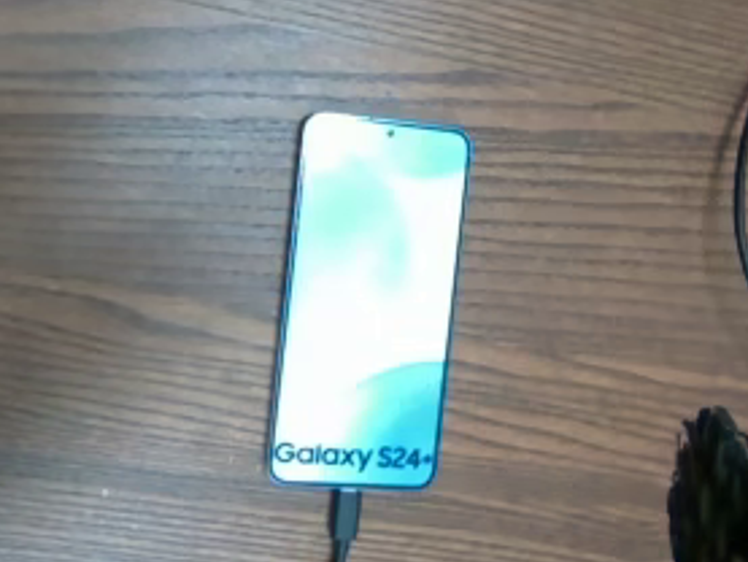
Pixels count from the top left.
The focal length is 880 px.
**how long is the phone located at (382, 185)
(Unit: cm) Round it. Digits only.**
16

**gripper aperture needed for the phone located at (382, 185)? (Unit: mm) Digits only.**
75

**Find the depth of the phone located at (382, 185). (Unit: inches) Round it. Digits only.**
15

